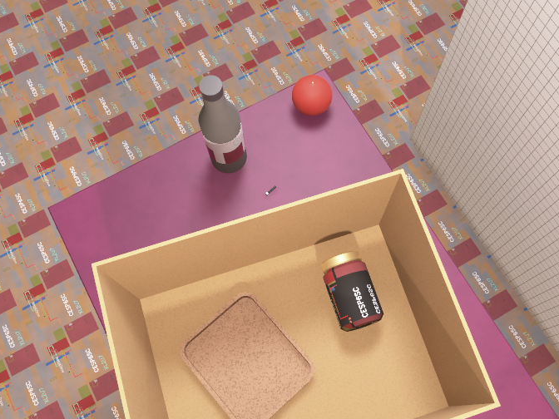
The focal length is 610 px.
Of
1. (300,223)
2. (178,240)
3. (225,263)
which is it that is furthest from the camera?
(225,263)

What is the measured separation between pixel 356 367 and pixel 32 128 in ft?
4.209

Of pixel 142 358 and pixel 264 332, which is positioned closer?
pixel 142 358

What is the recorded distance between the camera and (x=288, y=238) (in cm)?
88.3

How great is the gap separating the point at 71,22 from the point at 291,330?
138.6 centimetres

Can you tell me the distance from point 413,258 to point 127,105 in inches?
47.25

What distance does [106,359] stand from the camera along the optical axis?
1.555 meters

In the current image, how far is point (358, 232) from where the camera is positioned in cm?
96.9

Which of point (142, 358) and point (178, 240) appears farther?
point (142, 358)

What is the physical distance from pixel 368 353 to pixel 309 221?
228 mm

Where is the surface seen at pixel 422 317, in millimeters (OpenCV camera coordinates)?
(206, 155, 873)

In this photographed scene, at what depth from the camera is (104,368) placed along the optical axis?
5.077 feet

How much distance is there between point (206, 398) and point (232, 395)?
1.50 inches

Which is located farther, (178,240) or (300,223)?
(300,223)

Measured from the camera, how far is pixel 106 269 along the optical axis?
2.502 ft

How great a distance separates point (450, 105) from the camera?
1.414m

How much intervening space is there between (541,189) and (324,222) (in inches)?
23.59

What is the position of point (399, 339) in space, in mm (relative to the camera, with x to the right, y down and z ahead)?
(180, 195, 913)

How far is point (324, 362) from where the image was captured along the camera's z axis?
906mm

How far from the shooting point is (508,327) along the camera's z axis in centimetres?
155.3

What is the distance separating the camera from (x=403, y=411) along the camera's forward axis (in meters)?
0.880

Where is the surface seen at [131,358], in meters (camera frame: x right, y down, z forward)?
(-0.185, 0.187, 0.770)

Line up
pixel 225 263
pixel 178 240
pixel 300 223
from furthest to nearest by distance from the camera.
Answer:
1. pixel 225 263
2. pixel 300 223
3. pixel 178 240
